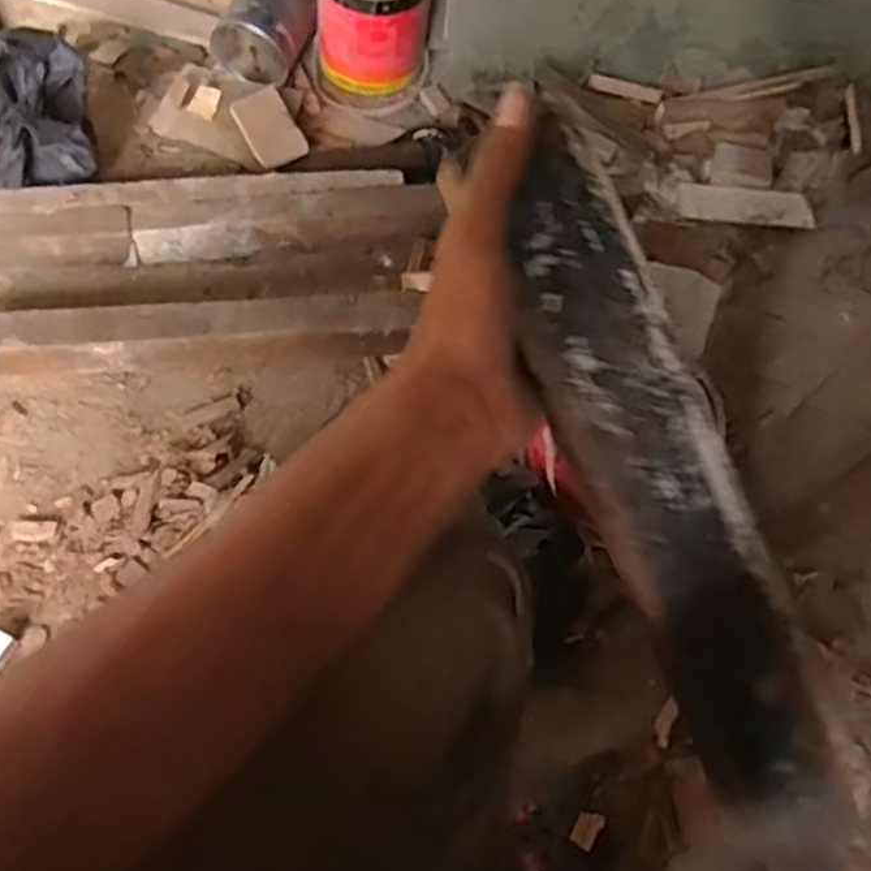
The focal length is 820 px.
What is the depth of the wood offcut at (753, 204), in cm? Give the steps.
Opposite edges: (673, 203), (813, 214)
Physical size ≈ 18.7 cm
Size in the image = sqrt((813 - 673)^2 + (214 - 203)^2) = 140 px
Distance from the camera = focal length * physical size / size in the image = 820 * 18.7 / 140 = 109.5 cm
